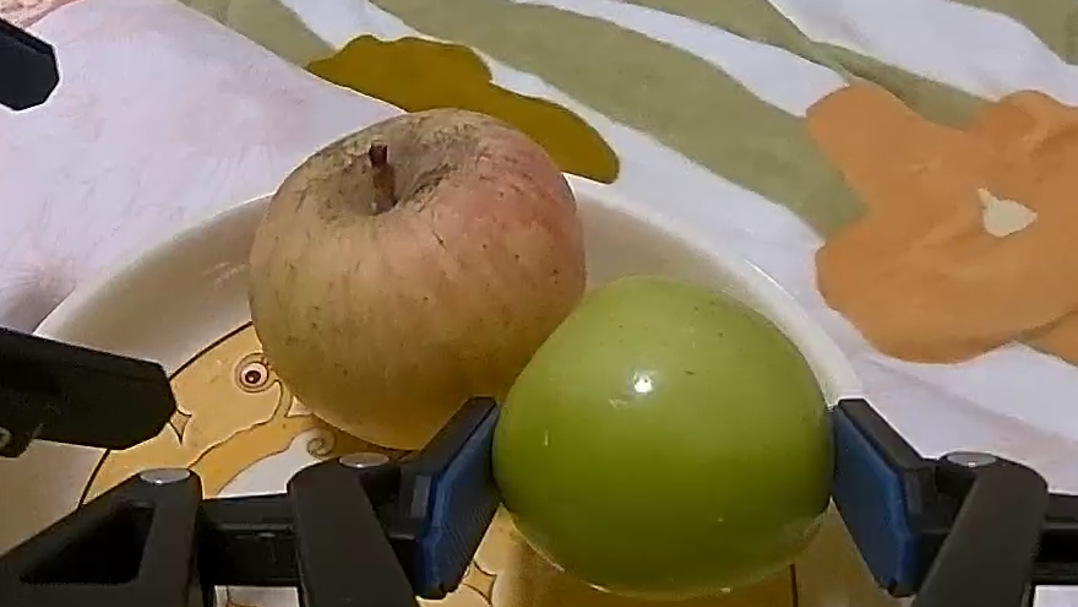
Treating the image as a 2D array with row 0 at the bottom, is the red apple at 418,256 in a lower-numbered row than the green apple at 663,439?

No.

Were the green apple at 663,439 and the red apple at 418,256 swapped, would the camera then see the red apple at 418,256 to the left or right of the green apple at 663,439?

Right.

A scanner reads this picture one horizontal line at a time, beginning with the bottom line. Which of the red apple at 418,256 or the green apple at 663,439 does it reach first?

The green apple.

